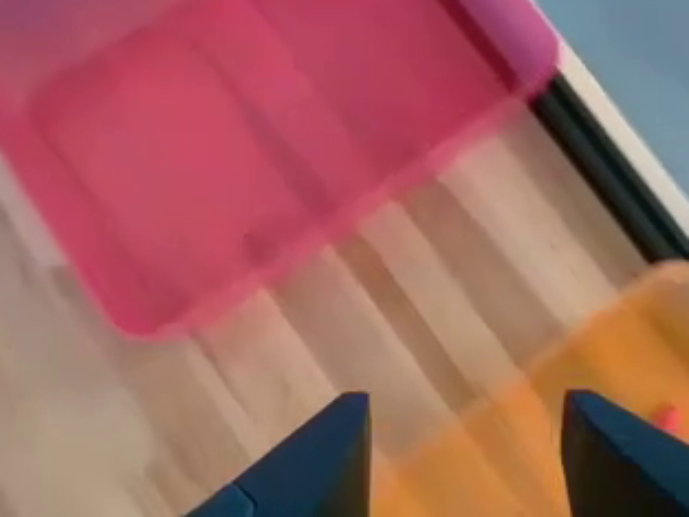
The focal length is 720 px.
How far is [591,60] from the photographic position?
1.336 meters

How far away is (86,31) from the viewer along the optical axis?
0.421m

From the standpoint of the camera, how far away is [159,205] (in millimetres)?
406

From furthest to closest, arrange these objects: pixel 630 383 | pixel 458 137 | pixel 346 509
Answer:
pixel 630 383, pixel 458 137, pixel 346 509

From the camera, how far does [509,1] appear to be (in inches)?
14.70

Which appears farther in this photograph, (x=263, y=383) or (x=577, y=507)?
(x=263, y=383)

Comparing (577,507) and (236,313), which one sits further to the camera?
(236,313)

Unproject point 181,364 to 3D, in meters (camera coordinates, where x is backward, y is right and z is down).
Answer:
(-0.388, -0.086, 0.057)

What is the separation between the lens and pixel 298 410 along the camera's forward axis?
38.3 cm

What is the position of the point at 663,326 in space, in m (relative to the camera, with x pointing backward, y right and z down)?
(-0.381, 0.178, 0.038)

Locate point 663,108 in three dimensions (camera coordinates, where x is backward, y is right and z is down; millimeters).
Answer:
(-1314, 604, -283)

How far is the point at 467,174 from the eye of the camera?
0.409 meters

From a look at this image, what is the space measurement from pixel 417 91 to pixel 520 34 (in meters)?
0.067

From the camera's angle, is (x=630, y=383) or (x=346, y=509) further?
(x=630, y=383)

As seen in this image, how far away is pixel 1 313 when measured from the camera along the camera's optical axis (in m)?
0.393

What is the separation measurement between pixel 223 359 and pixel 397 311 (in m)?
0.097

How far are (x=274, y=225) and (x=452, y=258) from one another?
0.331 ft

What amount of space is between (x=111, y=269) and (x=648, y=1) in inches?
51.75

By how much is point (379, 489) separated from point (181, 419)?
11.1 centimetres

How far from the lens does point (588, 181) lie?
40.5 centimetres

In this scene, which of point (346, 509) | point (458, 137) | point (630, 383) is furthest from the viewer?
point (630, 383)

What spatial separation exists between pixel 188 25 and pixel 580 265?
0.264 m

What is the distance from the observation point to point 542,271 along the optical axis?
1.299 ft
